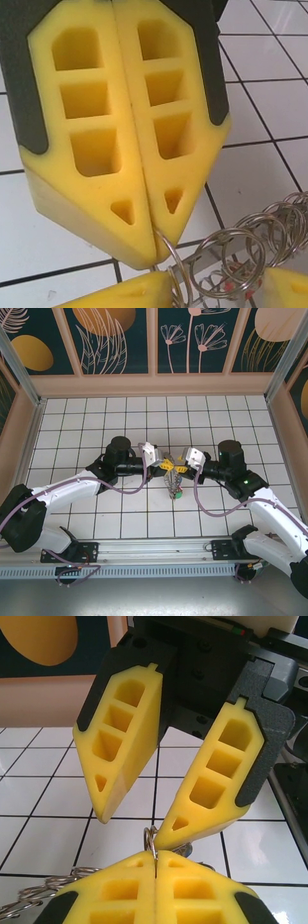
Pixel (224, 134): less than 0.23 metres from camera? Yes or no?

yes

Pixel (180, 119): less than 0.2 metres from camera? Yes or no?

yes

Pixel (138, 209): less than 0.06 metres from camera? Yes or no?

no

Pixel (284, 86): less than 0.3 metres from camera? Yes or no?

no

